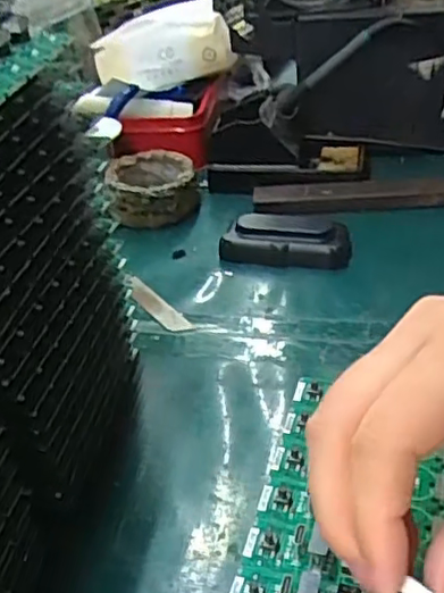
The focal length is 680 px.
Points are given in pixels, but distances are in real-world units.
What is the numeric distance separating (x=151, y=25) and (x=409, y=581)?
2.190 feet

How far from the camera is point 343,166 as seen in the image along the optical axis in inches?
26.13

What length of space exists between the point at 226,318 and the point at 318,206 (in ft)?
0.560

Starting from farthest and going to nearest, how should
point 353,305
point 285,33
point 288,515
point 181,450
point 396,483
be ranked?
1. point 285,33
2. point 353,305
3. point 181,450
4. point 288,515
5. point 396,483

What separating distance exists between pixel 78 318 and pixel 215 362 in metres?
0.117

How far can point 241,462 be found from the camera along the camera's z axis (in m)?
0.403

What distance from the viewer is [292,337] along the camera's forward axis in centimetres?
49.8

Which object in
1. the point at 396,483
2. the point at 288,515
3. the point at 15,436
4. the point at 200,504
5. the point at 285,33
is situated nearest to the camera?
the point at 396,483

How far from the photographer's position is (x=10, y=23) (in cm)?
35.3

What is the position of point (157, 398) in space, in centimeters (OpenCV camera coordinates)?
(-4.4, 7.0, 46.1)

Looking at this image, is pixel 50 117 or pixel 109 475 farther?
pixel 109 475

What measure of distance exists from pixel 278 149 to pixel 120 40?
8.24 inches

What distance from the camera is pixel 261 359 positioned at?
1.575ft

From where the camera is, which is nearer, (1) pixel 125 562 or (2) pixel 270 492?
(2) pixel 270 492

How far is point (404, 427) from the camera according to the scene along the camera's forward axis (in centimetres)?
16.2

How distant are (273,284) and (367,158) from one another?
0.216 metres

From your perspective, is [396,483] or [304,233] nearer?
[396,483]

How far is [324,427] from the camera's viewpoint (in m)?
0.180

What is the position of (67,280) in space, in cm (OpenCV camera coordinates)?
(-8.7, -0.8, 38.9)

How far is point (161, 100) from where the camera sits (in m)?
0.723

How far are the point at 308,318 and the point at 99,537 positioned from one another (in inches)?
9.01

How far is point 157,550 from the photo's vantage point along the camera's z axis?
360 mm

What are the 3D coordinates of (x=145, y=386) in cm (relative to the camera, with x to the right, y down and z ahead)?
(-5.3, 6.4, 47.4)
